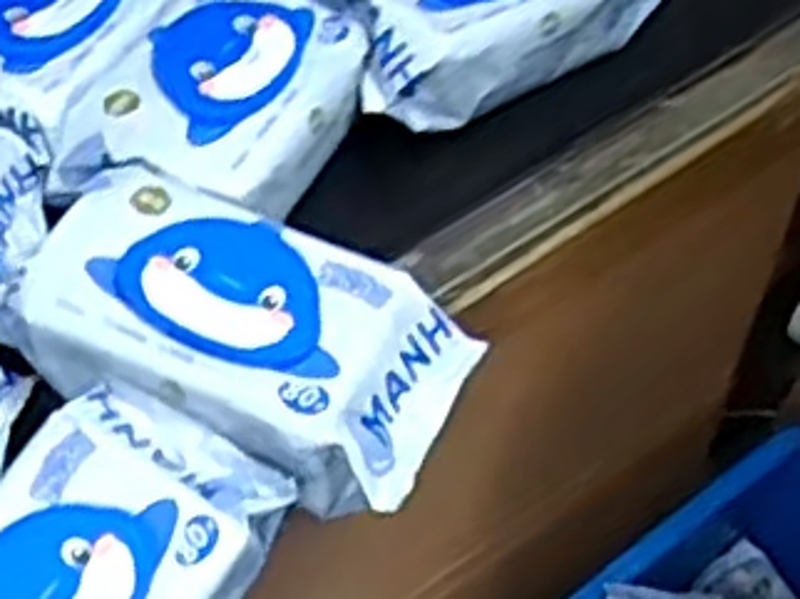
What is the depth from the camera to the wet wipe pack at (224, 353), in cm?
65.6
